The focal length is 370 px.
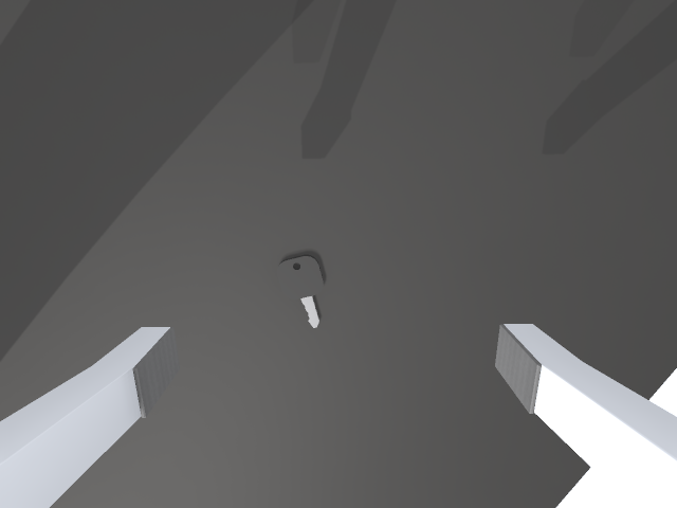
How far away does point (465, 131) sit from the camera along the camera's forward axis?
0.18m

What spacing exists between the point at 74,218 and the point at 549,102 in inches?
9.40

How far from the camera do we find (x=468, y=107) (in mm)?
175

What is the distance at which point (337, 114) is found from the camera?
0.17 meters

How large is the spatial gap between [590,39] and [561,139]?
0.143ft

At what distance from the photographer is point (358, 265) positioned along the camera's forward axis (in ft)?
0.64

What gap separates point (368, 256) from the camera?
0.20 metres

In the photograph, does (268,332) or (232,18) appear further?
(268,332)

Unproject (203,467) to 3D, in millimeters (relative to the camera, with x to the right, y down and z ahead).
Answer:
(-84, 133, 232)

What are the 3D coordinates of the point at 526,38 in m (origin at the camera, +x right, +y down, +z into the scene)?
(0.085, -0.097, 0.167)

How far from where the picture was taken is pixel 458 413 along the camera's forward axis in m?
0.22

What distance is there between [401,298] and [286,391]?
3.43 inches

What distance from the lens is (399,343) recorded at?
21.0 centimetres

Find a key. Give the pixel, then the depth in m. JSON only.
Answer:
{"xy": [302, 283], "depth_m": 0.195}

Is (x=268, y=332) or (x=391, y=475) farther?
(x=391, y=475)

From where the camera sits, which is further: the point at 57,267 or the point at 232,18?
the point at 57,267

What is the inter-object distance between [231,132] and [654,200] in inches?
8.47

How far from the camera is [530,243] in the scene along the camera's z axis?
0.639ft
